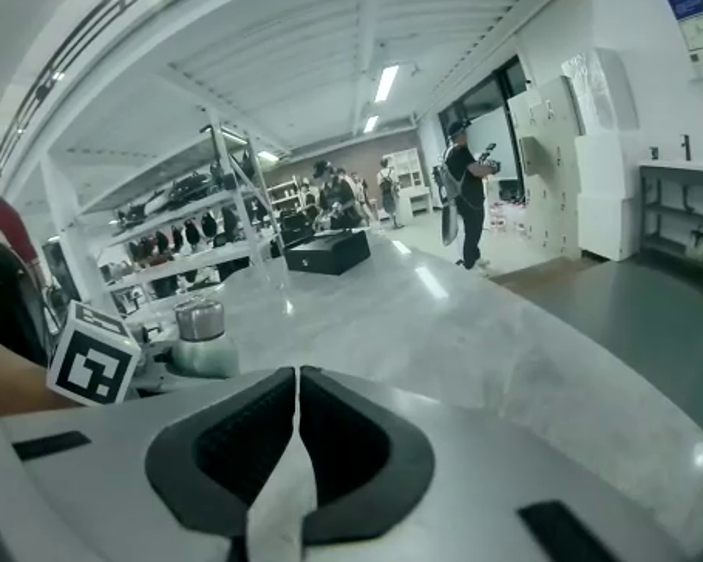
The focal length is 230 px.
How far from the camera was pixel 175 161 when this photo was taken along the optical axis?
130.2cm

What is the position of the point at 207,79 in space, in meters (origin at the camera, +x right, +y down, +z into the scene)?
(-1.496, -2.241, 1.698)

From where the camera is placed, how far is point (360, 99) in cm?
352.6

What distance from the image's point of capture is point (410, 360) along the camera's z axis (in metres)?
0.295

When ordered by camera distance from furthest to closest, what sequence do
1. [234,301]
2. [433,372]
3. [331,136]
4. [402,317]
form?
[331,136] > [234,301] > [402,317] > [433,372]

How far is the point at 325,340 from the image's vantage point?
1.233ft

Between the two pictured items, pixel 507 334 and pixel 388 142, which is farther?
pixel 388 142

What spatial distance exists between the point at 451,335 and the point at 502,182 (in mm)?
4871

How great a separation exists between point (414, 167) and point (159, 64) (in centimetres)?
535.8

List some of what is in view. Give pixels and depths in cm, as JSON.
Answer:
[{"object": "cup", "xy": [203, 321], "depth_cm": 21.1}]

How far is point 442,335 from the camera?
0.322 meters

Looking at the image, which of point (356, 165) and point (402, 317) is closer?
point (402, 317)

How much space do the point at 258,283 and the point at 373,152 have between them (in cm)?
540.5

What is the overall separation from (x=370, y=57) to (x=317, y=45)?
66.3 cm

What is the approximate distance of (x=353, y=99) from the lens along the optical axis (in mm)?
3677

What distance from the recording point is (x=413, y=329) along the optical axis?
0.350 meters

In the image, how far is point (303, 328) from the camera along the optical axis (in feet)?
1.403

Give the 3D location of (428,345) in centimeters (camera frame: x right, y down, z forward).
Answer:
(10.3, 8.5, 31.1)
